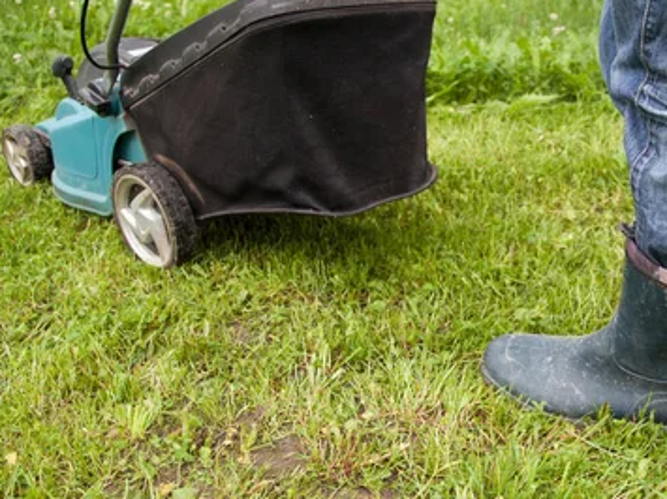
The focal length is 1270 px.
range the mower grass catcher bag located at (292, 96) to the mower wheel hubcap located at (143, 222): 1.2 ft.
sensor-to-mower wheel hubcap located at (143, 222) distance: 6.0 ft.
the spot at pixel (29, 136) vs the mower grass catcher bag located at (292, 96) farther: The spot at pixel (29, 136).
the spot at pixel (51, 404) depth from viewpoint: 4.9 ft.
